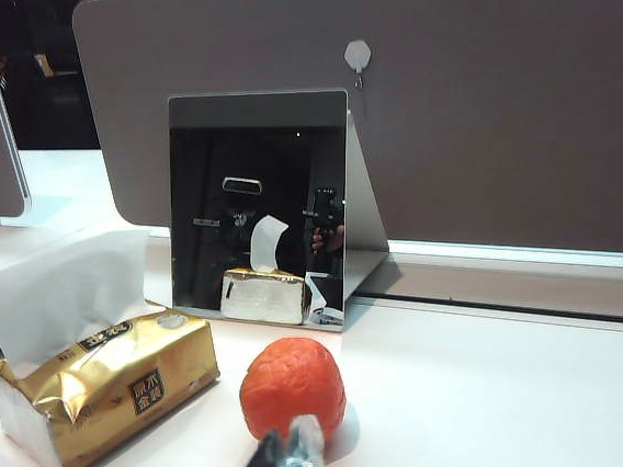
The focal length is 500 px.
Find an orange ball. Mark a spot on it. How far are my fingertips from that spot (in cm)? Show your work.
Where the fingertips would meet: at (286, 439), depth ≈ 9.6 cm
Orange ball: at (294, 378), depth ≈ 31.7 cm
Ahead = object depth - fingertip depth = 31.7 - 9.6 = 22.1 cm
Right of the fingertips ≈ -1.6 cm
Down from the fingertips ≈ 4.8 cm
Straight-line distance = √(ahead² + right² + down²) = √(22.1² + (-1.6)² + 4.8²) = 22.7 cm
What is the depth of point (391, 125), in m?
0.606
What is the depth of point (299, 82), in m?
0.620
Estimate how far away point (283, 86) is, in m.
0.628
